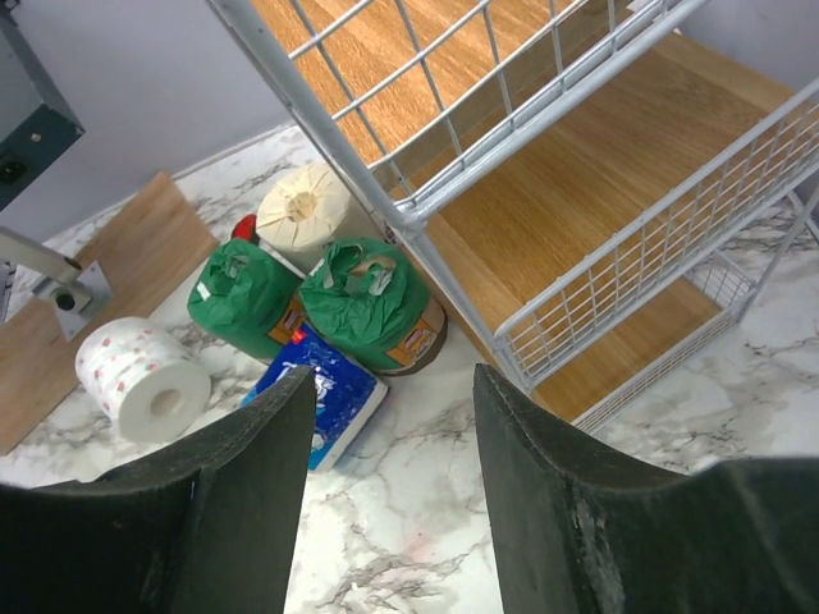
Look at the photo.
With the camera turned upside down around its lens axis, which side of the white paper towel roll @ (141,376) would the marble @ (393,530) be on, left or right?
=> left
If fog creeps into the image from the bottom edge, which of the marble or the white paper towel roll is swallowed first?
=> the marble
Sweeping a ruler's edge bottom-to-top across the picture, which object does it meet first, the white paper towel roll or the marble?
=> the marble
To guide a person at the camera from the white paper towel roll to the marble, do I say go right or left?
=> right
